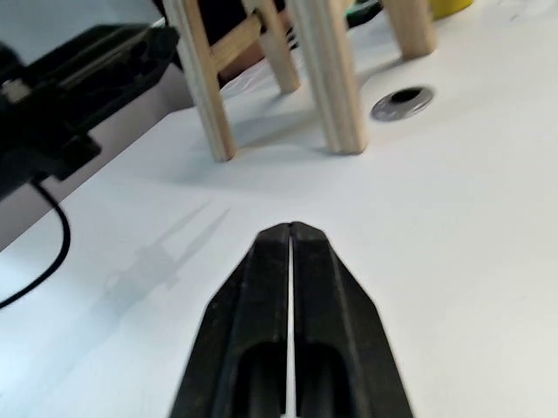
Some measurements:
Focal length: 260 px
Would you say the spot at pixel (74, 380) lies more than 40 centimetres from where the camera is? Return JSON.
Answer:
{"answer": false}
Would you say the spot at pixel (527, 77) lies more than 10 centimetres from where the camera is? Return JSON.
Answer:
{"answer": true}
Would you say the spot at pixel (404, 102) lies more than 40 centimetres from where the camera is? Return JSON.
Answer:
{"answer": false}
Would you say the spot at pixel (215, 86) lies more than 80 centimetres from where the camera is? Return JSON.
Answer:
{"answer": false}
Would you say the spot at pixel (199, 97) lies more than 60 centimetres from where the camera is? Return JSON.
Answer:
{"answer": false}
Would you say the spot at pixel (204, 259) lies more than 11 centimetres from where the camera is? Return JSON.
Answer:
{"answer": true}
